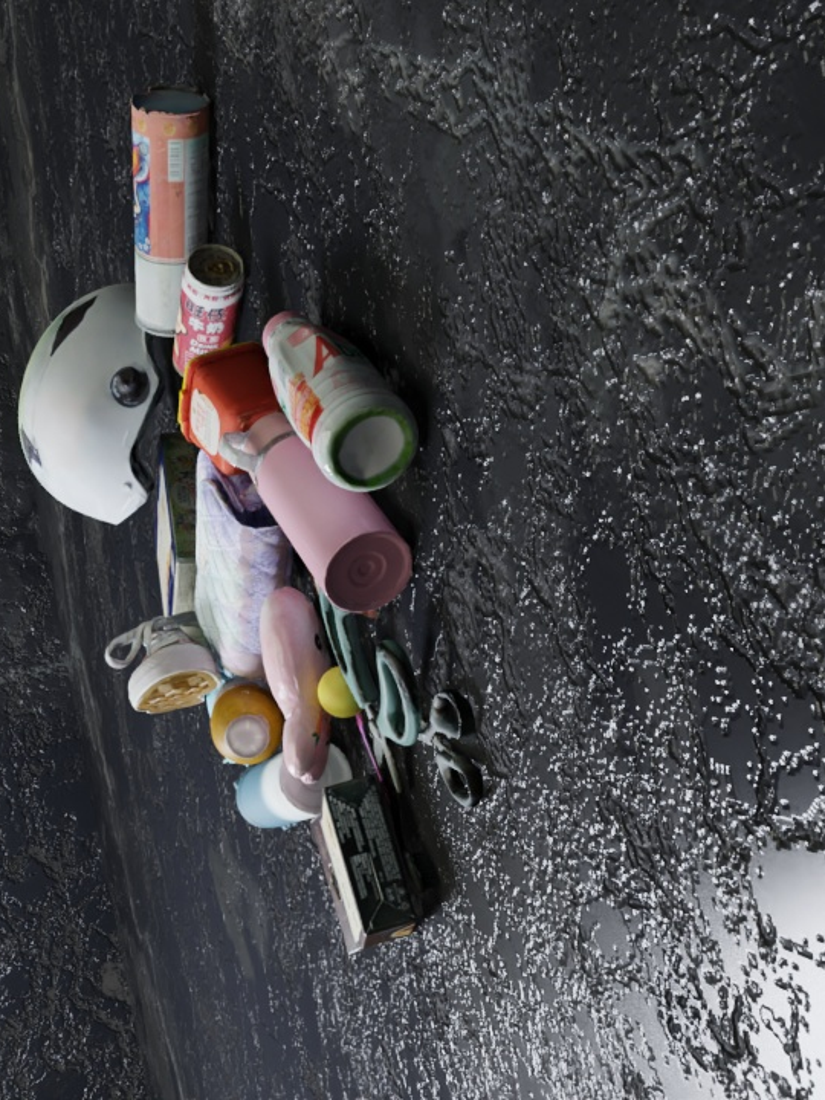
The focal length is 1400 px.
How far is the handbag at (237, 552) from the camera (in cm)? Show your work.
Edge pixels: (243, 473), (241, 678)
True size parallel to the image plane ≈ 18.2 cm
Size in pixels = √((243 − 241)² + (678 − 473)²) = 205 px
Distance = focal length × true size / size in pixels = 1400 × 18.2 / 205 = 124.3 cm
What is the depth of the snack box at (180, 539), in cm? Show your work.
Edge pixels: (178, 433), (174, 616)
True size parallel to the image plane ≈ 19.5 cm
Size in pixels = √((178 − 174)² + (616 − 433)²) = 183 px
Distance = focal length × true size / size in pixels = 1400 × 19.5 / 183 = 149.2 cm
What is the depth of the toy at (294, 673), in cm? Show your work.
Edge pixels: (280, 588), (320, 778)
True size parallel to the image plane ≈ 15.7 cm
Size in pixels = √((320 − 280)² + (778 − 588)²) = 194 px
Distance = focal length × true size / size in pixels = 1400 × 15.7 / 194 = 113.3 cm
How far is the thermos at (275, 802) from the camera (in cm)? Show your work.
Edge pixels: (236, 806), (352, 770)
True size parallel to the image plane ≈ 11.0 cm
Size in pixels = √((352 − 236)² + (806 − 770)²) = 121 px
Distance = focal length × true size / size in pixels = 1400 × 11.0 / 121 = 127.3 cm
